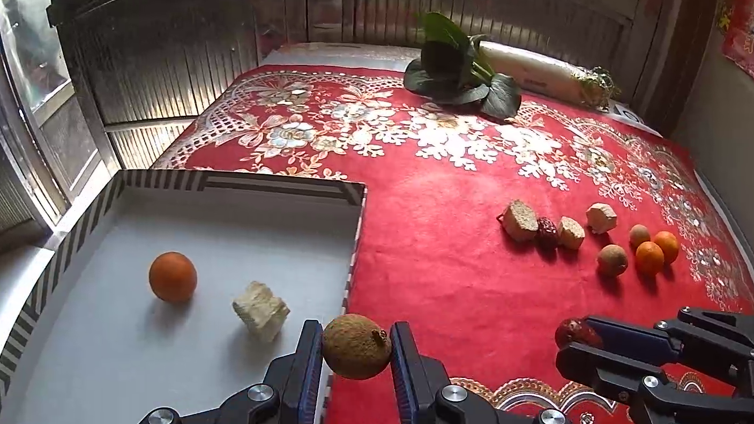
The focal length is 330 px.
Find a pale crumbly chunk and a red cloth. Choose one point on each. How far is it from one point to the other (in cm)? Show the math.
Pale crumbly chunk: pixel (261, 311), depth ≈ 16.5 cm
Red cloth: pixel (455, 290), depth ≈ 21.3 cm
Difference in the image plane ≈ 11.6 cm
Depth difference = 21.3 - 16.5 = 4.8 cm
Total distance = sqrt(difference in the image plane^2 + depth difference^2) = sqrt(11.6^2 + 4.8^2) = 12.6 cm
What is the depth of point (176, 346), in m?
0.18
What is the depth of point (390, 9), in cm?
54.0
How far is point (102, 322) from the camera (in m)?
0.18
